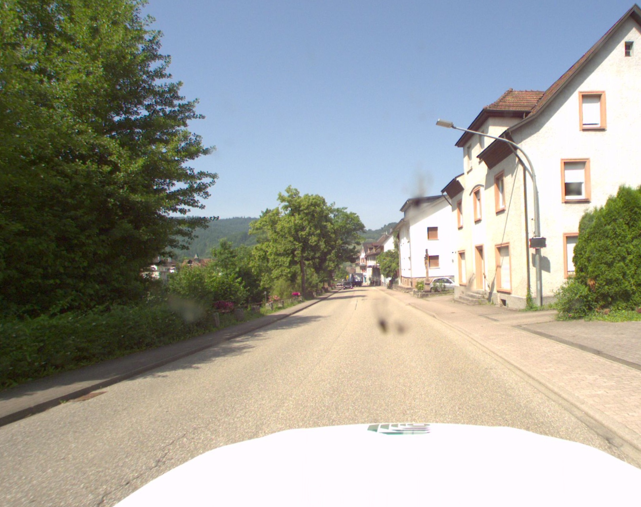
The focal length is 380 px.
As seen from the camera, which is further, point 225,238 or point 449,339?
point 225,238

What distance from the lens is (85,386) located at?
6990mm

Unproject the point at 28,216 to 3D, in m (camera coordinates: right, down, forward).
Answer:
(-6.68, -0.80, 10.69)

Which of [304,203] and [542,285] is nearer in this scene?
[542,285]

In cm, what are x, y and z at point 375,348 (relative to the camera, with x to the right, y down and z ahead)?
(130, 214, 854)

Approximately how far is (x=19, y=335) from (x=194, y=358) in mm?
3134

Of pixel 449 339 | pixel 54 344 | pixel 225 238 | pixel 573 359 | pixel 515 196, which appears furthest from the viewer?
pixel 225 238

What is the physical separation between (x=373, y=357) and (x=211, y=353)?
15.0 ft

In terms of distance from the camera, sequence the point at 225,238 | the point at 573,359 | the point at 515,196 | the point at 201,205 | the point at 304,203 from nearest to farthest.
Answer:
1. the point at 573,359
2. the point at 201,205
3. the point at 515,196
4. the point at 304,203
5. the point at 225,238

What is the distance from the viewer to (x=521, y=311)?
1357 cm

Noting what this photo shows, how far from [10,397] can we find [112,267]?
6.10 meters

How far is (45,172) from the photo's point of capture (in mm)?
8900

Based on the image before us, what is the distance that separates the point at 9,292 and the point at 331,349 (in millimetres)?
7177

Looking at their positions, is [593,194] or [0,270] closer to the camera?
[0,270]

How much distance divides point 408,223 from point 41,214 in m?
34.0

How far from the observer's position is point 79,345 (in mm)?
8590

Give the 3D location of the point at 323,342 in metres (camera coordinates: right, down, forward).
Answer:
(0.17, 2.26, 9.92)

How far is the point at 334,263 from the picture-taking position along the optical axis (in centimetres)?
7291

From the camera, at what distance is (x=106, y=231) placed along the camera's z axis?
13.0 meters

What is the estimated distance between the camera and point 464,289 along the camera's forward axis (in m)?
23.0

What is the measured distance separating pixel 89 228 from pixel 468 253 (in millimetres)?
18156

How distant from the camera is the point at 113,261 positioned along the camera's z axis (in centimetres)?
1268

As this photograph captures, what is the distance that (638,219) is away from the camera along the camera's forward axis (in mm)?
9381
